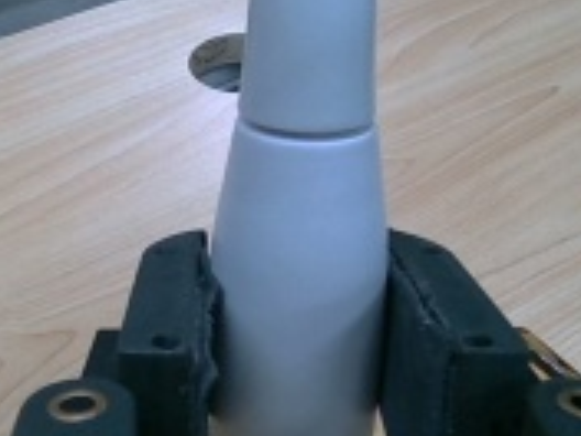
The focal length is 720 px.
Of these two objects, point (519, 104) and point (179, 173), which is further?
point (519, 104)

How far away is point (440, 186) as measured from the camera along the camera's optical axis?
0.298 metres

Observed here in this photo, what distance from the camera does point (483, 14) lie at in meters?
0.392

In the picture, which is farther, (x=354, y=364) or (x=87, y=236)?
(x=87, y=236)

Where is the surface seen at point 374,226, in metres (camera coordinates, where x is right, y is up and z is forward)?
(0.010, -0.001, 0.091)

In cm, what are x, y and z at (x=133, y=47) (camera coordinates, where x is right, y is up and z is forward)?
(-7.9, 8.5, 35.8)

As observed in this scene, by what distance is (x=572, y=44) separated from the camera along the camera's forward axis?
1.229 feet

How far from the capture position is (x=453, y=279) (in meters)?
0.092

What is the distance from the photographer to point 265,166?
8.7cm

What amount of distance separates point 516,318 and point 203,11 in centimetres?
23.1

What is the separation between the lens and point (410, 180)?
300 mm

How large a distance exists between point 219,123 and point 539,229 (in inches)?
5.49

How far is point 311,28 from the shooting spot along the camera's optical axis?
0.083m

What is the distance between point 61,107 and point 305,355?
0.264 metres

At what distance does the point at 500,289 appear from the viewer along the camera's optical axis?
0.863 feet

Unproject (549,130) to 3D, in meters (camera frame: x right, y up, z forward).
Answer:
(0.112, 0.038, 0.327)

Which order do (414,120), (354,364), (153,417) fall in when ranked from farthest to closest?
1. (414,120)
2. (354,364)
3. (153,417)

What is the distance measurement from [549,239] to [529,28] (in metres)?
0.150

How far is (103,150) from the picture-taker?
0.998 ft

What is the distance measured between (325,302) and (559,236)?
216 millimetres

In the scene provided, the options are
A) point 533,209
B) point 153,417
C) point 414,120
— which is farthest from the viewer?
point 414,120

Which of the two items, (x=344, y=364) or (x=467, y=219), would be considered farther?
(x=467, y=219)
